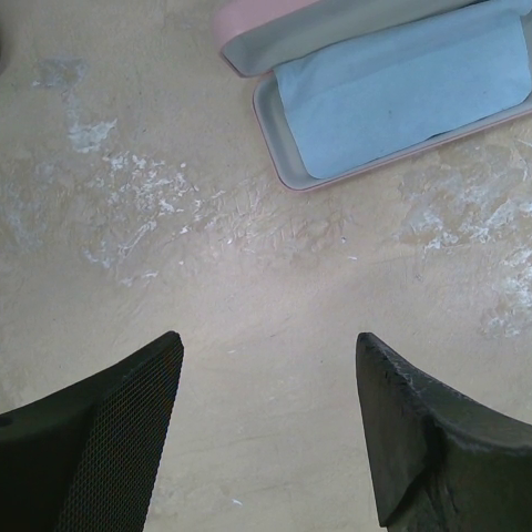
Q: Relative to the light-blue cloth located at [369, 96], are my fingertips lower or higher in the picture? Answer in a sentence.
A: In the picture, the fingertips appear lower than the light-blue cloth located at [369, 96].
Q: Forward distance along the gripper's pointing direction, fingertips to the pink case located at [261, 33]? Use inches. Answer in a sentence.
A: The axial distance from the jaws to the pink case located at [261, 33] is 4.6 inches.
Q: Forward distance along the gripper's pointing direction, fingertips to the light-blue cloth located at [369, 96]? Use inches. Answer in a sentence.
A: The axial distance from the jaws to the light-blue cloth located at [369, 96] is 6.2 inches.
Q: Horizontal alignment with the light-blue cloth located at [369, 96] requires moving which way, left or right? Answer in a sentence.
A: Relative to the gripper, the light-blue cloth located at [369, 96] is on the right.
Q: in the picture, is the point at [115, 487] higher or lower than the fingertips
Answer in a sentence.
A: In the picture, the point at [115, 487] appears lower than the fingertips.
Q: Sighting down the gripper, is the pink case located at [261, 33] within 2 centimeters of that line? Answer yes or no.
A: No.
